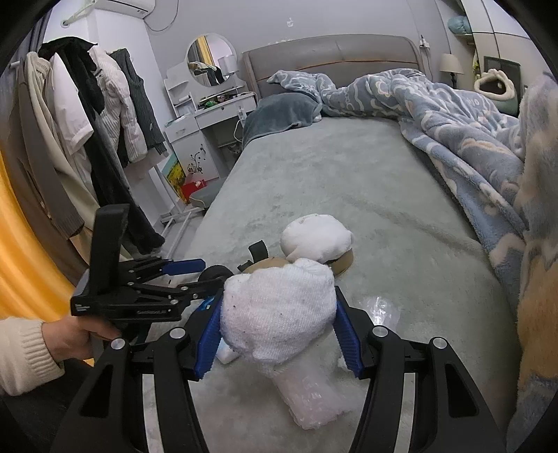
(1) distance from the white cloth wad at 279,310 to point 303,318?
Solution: The actual distance between the white cloth wad at 279,310 and point 303,318 is close to 0.4 inches.
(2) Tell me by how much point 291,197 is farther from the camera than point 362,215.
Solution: Relative to the camera, point 291,197 is deeper than point 362,215 by 3.8 inches.
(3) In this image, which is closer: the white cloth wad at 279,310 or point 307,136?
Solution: Comparing how far the white cloth wad at 279,310 and point 307,136 are from the camera, the nearer is the white cloth wad at 279,310.
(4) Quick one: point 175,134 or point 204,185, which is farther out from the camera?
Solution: Comparing point 204,185 with point 175,134, the object at greater depth is point 204,185.
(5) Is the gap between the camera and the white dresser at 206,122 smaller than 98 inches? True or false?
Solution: True
